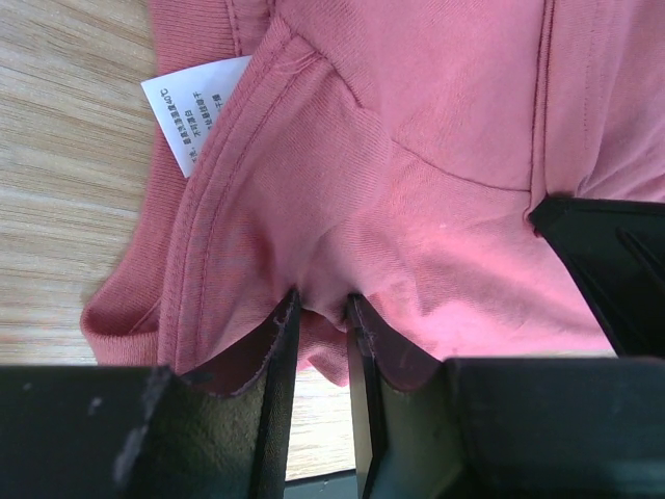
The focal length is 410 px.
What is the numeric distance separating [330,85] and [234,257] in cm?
5.7

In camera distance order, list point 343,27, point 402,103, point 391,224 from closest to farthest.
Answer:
1. point 343,27
2. point 402,103
3. point 391,224

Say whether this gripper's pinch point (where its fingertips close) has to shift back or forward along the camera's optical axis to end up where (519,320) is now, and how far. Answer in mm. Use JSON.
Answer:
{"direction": "forward", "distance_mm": 59}

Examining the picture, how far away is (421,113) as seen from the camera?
0.128 m

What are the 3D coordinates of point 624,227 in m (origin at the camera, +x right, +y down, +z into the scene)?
(0.105, -0.009, 0.145)

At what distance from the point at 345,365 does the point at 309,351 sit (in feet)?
0.060

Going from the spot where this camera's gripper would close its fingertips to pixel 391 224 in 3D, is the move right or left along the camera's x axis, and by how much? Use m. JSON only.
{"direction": "right", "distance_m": 0.024}

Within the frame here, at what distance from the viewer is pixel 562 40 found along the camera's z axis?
0.135m

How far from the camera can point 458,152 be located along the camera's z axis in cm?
14.1

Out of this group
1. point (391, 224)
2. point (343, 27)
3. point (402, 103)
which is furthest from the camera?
point (391, 224)

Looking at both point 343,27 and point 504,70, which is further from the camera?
point 504,70

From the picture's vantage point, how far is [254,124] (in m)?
0.106

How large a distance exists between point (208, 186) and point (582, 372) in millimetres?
97

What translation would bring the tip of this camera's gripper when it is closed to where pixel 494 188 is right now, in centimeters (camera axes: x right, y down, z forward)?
(6.5, -4.3, 0.8)

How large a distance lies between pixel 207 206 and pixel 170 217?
0.012 metres

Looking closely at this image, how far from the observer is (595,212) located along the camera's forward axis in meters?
0.153

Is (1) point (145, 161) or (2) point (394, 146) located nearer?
(1) point (145, 161)

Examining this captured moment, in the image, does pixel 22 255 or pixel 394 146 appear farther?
pixel 394 146

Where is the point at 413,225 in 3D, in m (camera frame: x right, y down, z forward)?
(0.029, -0.010, 0.151)

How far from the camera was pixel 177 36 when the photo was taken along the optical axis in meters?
0.095

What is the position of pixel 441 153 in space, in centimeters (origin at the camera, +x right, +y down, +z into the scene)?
(3.6, -3.3, 13.8)

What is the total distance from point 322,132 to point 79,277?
80 millimetres

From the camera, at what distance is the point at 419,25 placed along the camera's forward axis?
0.365ft

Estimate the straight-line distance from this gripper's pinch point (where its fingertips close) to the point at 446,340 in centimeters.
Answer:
7.9

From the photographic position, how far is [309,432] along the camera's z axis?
0.202 metres

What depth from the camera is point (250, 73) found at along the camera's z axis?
0.328 ft

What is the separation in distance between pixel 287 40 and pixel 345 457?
0.701ft
